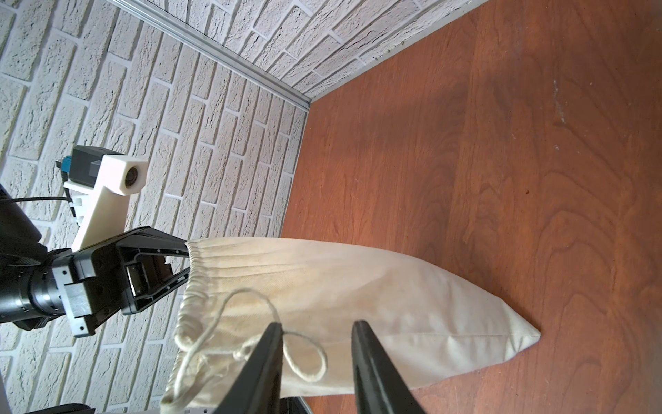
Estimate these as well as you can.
Looking through the camera, the surface at (572, 27) is about twenty-six centimetres away.
The distance between the lens and the surface at (478, 252) is twenty-nine centimetres.
Relative to the camera, the surface at (322, 258) sits at a depth of nineteen centimetres.
distance from the surface at (279, 25) to the surface at (91, 346) is roughly eighty-six centimetres
In the comparison between the surface at (100, 223) and the surface at (91, 346), the closer to the camera is the surface at (100, 223).
